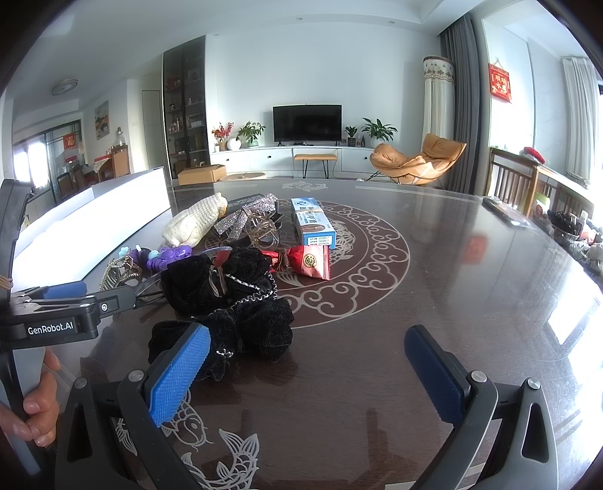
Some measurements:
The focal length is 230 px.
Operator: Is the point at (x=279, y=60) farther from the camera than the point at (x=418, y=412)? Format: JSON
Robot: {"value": true}
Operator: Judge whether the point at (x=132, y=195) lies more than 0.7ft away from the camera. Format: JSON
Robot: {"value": true}
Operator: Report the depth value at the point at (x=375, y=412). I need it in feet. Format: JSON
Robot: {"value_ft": 0.4}
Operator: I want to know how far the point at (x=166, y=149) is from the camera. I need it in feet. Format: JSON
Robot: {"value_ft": 9.1}
